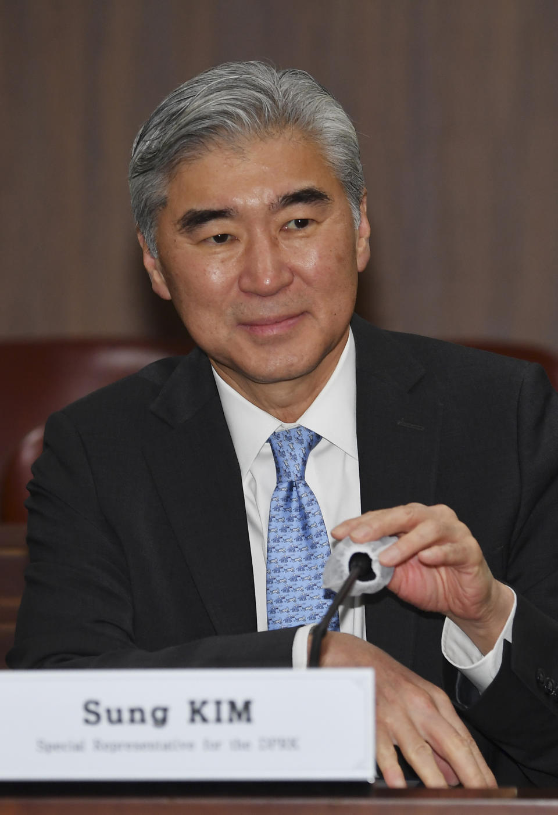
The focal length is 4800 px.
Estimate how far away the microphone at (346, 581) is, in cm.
293.1
